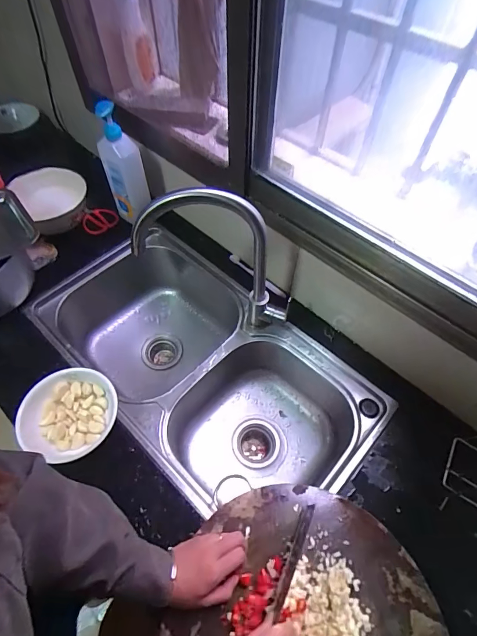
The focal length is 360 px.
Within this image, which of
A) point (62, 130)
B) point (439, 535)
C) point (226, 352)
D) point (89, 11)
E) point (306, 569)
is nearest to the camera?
point (306, 569)

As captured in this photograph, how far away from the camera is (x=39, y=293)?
0.86 meters

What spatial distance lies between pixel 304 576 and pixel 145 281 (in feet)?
2.88

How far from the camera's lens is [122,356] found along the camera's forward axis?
3.313ft

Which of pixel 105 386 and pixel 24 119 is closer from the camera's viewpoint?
pixel 105 386

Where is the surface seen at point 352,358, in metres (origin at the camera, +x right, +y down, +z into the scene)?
(0.250, 0.090, 0.799)

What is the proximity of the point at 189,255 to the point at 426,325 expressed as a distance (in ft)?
1.87

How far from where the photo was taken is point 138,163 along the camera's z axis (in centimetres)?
84.1

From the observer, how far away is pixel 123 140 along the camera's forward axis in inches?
32.42

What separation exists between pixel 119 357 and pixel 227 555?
0.64m

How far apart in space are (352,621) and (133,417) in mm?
469

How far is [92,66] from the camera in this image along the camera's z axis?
0.99 metres

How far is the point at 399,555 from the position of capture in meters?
0.54

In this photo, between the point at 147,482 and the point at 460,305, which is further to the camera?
the point at 147,482

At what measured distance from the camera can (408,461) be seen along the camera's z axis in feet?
2.10

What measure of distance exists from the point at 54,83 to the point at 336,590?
1346 mm

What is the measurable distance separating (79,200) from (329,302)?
0.71m

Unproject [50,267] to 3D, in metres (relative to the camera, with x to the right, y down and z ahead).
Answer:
(-0.461, -0.123, 0.892)

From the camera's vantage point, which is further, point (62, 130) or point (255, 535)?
point (62, 130)

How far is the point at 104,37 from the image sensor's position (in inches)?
36.69

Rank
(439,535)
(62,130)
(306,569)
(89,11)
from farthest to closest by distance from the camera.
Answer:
(62,130) > (89,11) > (439,535) > (306,569)

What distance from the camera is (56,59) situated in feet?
3.03

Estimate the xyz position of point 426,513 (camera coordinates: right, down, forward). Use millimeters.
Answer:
(315, 328, 610)
